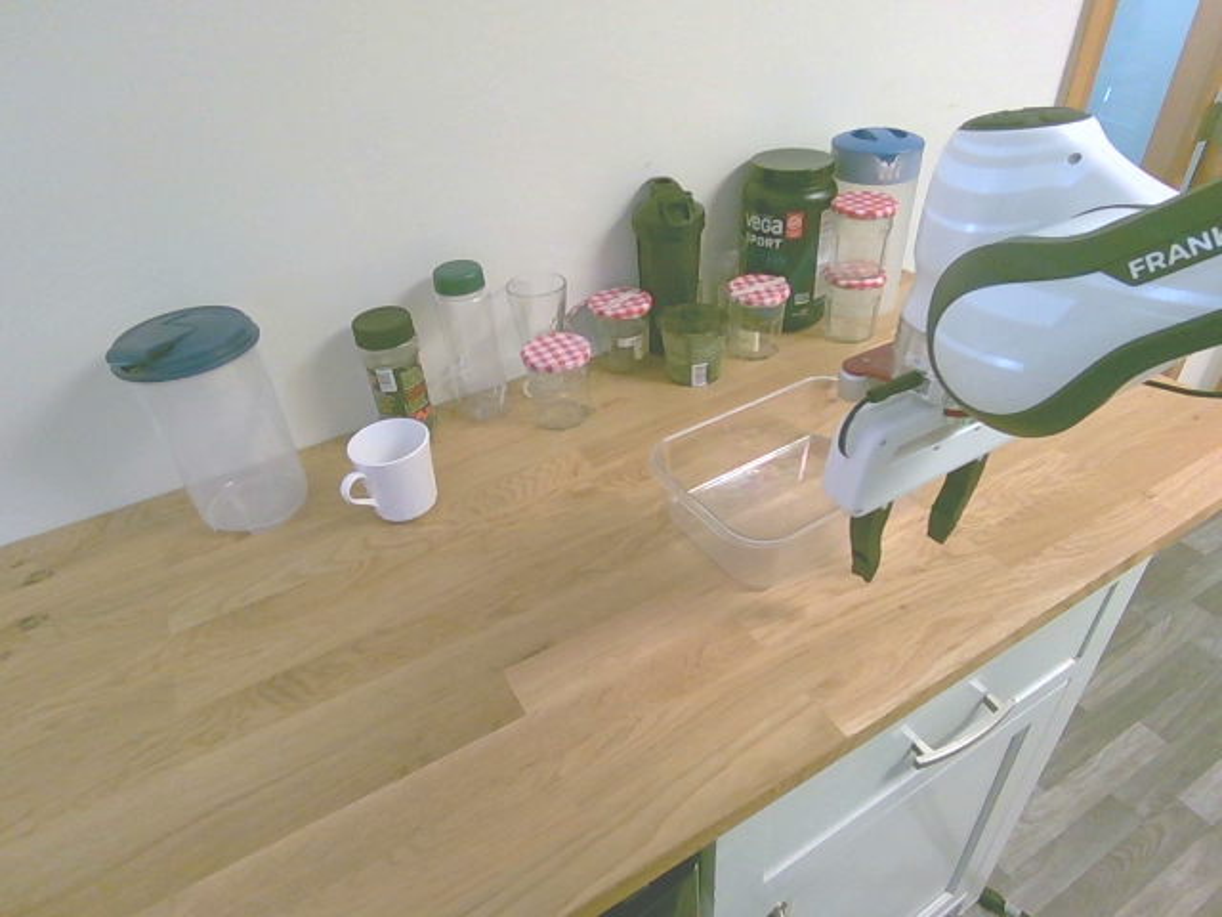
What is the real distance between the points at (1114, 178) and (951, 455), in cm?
21.7
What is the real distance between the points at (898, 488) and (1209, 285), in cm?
26.4
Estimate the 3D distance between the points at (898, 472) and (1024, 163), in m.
0.212
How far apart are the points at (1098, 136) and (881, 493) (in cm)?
24.9
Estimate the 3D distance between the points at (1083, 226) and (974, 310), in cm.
7.3
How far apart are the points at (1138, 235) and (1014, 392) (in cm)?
8.4
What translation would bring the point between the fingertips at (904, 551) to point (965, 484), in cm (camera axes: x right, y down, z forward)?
3.8, -5.8, -2.9
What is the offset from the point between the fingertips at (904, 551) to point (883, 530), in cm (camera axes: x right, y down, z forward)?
-4.0, -2.4, -6.0
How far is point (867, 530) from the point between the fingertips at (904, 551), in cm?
7.7
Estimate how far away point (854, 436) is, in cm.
50.8
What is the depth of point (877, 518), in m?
0.566
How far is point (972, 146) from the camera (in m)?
0.434
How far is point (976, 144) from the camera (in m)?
0.431
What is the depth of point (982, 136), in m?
0.427
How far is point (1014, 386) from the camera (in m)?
0.363
